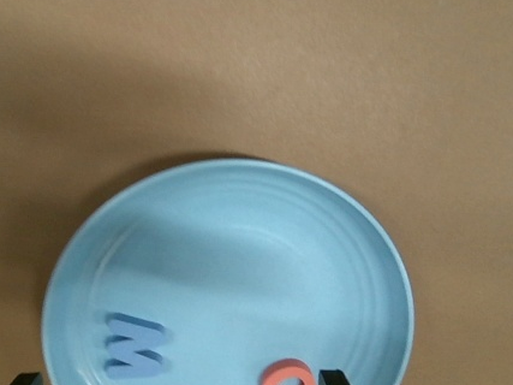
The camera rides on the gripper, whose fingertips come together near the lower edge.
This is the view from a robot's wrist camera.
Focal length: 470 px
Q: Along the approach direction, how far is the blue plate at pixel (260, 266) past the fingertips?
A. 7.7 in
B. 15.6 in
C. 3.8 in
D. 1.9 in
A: C. 3.8 in
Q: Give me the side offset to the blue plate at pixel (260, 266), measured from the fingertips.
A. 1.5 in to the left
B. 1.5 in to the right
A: B. 1.5 in to the right
